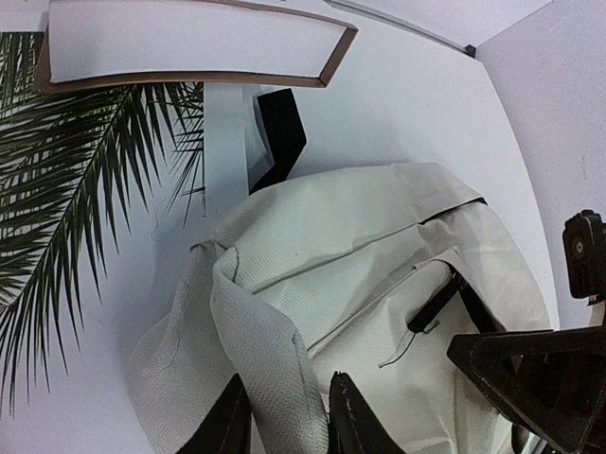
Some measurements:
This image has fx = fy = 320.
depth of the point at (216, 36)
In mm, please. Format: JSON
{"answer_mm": 124}
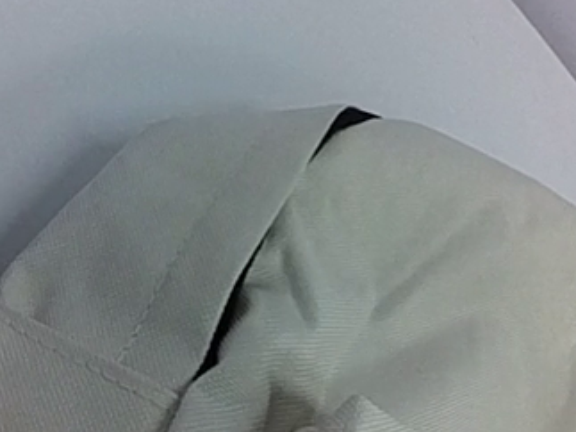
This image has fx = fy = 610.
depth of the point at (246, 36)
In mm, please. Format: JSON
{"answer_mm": 263}
